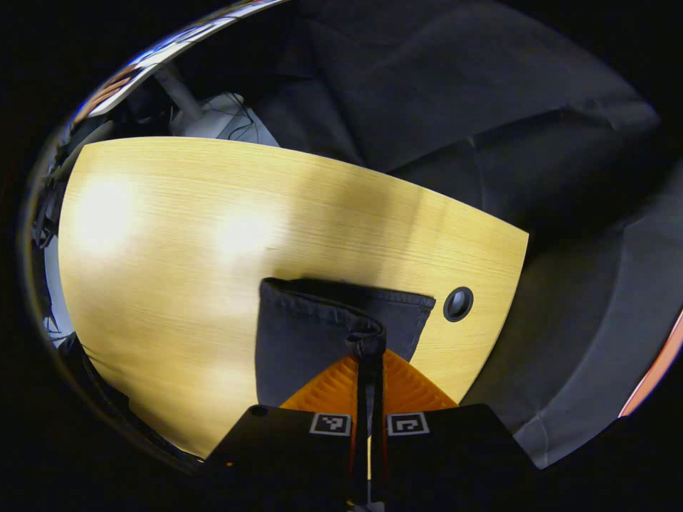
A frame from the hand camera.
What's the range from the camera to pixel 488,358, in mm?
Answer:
345mm
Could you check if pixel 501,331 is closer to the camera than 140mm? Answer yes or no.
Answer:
no
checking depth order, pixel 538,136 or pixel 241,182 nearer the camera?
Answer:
pixel 241,182
